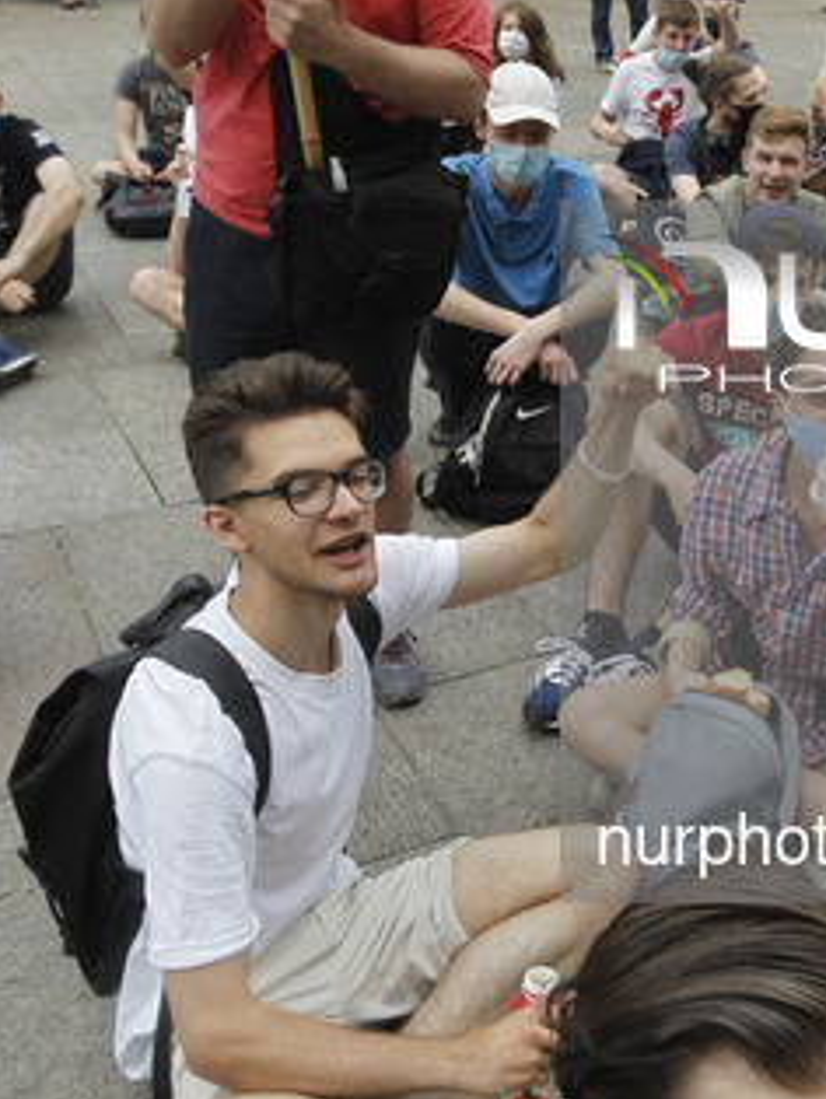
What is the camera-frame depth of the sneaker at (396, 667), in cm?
321.3
